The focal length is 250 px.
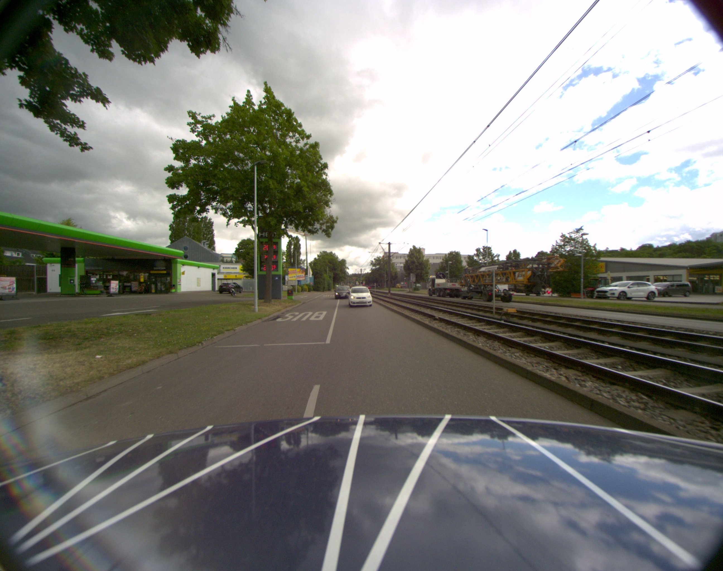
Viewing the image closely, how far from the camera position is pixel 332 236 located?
1915 centimetres

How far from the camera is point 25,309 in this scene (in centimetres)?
1230

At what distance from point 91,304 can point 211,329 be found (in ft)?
41.9

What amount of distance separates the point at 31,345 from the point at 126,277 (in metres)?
40.8

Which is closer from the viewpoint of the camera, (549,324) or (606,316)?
(549,324)

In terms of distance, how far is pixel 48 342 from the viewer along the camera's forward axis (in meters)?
5.68

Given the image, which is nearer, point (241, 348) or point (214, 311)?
point (241, 348)

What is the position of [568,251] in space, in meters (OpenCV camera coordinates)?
(20.99, -3.78, 25.95)

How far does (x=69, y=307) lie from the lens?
13.7 metres

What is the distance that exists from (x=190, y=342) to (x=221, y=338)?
3.14 ft

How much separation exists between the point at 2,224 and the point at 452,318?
2665 centimetres

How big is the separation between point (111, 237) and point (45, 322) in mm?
18545

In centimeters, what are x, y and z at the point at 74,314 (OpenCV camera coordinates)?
(-1255, 112, 1104)

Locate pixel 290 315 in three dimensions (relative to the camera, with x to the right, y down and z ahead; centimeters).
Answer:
(-426, 161, 1492)

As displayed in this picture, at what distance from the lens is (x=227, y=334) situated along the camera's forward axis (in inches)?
333

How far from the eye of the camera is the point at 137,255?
2927 cm

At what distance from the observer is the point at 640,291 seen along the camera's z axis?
71.1 feet

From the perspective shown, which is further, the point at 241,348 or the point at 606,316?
the point at 606,316

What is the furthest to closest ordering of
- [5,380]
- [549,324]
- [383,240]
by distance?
[383,240] > [549,324] > [5,380]

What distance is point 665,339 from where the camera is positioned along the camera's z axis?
6.94 m

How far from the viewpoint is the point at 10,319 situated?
29.6 feet

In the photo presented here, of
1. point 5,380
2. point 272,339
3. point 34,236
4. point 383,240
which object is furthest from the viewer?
point 383,240

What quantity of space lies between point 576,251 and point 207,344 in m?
32.5
